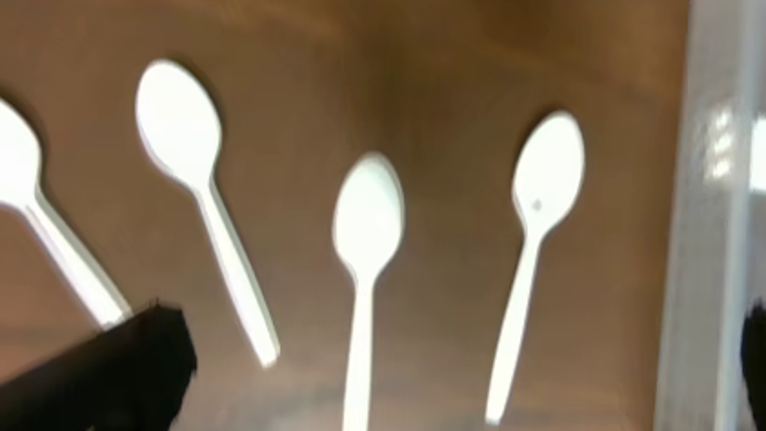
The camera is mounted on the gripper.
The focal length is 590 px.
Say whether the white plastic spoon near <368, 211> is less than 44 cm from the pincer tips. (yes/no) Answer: Yes
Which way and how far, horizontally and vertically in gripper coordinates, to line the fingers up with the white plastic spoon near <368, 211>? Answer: 5.0 cm left, then 11.3 cm down
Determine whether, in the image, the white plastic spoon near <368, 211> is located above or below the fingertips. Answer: Above
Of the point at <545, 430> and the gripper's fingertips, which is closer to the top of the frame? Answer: The gripper's fingertips
